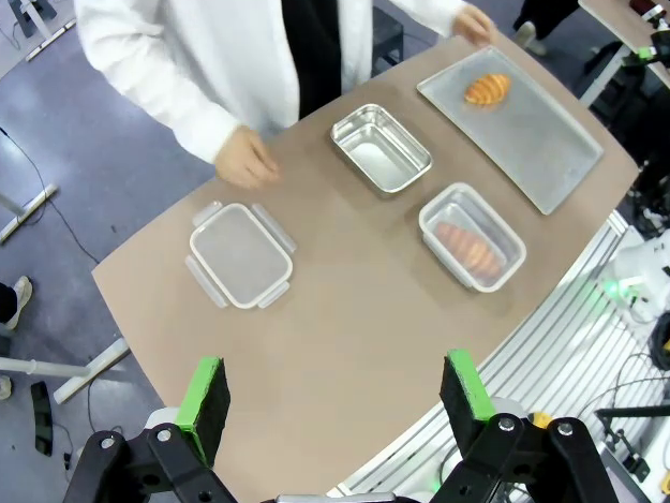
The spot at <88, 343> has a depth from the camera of 1.477 m.
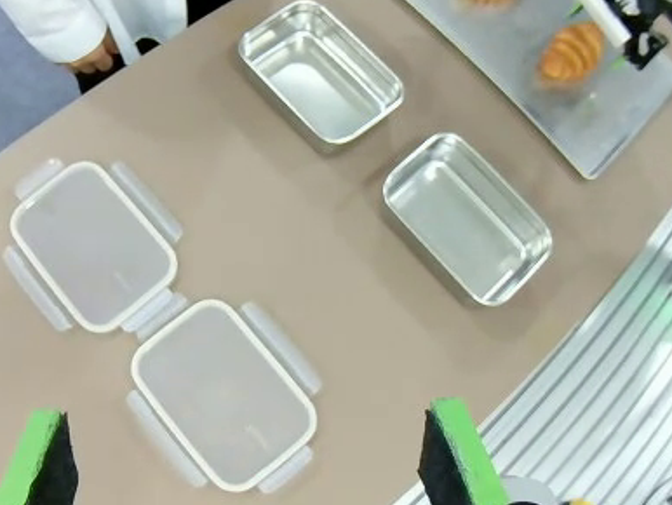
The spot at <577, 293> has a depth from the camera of 0.738 m.
